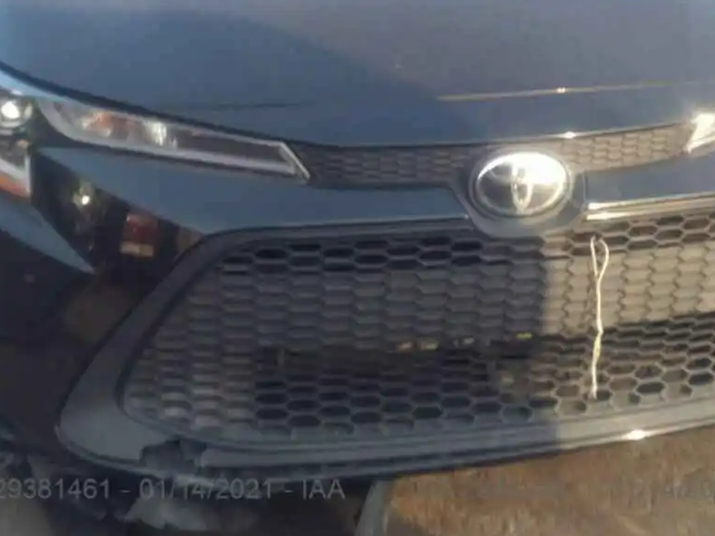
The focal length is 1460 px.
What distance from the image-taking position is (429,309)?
239 cm

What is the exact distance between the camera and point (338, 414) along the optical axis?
2474mm

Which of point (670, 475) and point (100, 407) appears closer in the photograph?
point (100, 407)

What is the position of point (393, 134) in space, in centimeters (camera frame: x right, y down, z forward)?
(6, -22, 234)

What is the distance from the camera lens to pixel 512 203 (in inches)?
92.5

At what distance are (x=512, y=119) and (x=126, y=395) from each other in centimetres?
78

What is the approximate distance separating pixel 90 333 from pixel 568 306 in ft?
2.59

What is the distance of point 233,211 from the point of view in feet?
7.60

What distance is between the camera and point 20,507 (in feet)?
9.77

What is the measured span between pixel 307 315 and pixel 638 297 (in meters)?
0.57

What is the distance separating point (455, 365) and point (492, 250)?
0.76 ft

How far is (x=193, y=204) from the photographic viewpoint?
2.33 metres

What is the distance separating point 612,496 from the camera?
299 cm

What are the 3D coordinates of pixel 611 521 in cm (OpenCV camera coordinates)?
(50, 50, 291)

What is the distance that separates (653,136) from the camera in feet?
7.98

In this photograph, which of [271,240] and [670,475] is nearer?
[271,240]

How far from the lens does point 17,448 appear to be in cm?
256

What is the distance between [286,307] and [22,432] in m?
0.52

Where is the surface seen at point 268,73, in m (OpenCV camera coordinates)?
(-0.15, -0.32, 2.42)

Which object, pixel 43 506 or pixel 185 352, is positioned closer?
pixel 185 352

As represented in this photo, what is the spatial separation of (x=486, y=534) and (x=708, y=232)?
0.75 m
